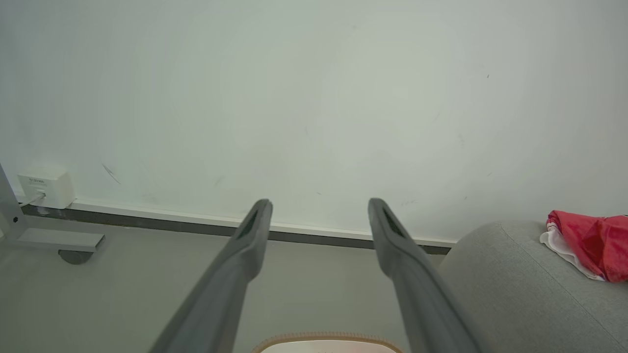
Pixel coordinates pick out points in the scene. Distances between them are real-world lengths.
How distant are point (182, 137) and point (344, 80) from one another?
401 mm

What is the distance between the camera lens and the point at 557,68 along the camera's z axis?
1.864 ft

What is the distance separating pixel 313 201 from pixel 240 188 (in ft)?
0.69

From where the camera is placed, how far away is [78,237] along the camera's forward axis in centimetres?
52.0

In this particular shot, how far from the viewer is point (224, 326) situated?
0.204 ft

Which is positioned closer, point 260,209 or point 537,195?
point 260,209

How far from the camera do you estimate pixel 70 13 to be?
414mm

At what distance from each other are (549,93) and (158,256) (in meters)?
1.13

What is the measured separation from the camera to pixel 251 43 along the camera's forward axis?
48.0 centimetres

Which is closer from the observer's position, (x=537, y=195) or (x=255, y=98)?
(x=255, y=98)

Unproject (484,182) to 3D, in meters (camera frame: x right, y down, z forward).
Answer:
(0.533, -0.014, 0.737)

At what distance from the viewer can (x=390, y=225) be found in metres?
0.09

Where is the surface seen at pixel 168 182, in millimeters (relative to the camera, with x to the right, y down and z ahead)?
(-384, -12, 620)

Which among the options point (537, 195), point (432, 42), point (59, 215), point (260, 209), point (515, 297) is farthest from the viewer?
point (537, 195)

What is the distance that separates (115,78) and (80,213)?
0.40 m

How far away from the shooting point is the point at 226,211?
0.69 metres

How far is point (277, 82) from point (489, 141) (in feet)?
1.97

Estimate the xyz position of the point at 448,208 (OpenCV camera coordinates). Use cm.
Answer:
(44.2, 7.3, 78.0)

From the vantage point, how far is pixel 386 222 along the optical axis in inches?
3.53

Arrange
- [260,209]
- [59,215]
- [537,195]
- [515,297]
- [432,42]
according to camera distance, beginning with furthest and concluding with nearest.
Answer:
[537,195] → [59,215] → [432,42] → [515,297] → [260,209]

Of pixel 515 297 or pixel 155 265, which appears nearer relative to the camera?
pixel 515 297

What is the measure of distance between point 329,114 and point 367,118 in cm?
9.7

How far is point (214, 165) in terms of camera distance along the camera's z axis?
61.1 cm
